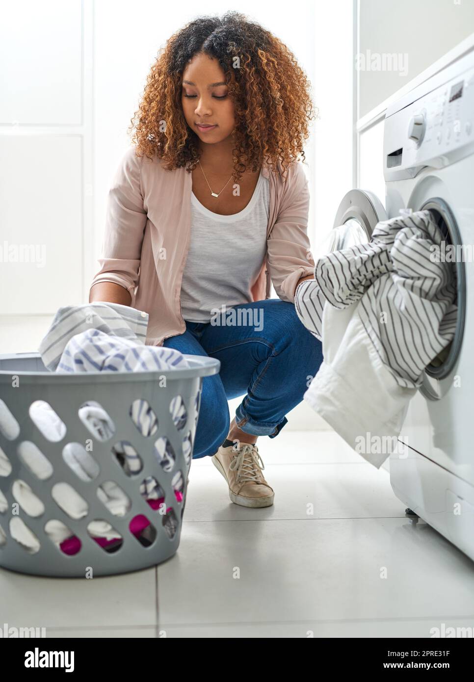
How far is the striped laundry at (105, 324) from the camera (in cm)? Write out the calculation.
Edge pixels: (39, 348), (148, 315)
Actual size: about 17.7 cm
Size in the image = sqrt((148 - 39)^2 + (348 - 315)^2) = 114 px
Focal length: about 670 px
Distance from the camera = focal length * actual size / size in the image = 670 * 17.7 / 114 = 104.0 cm
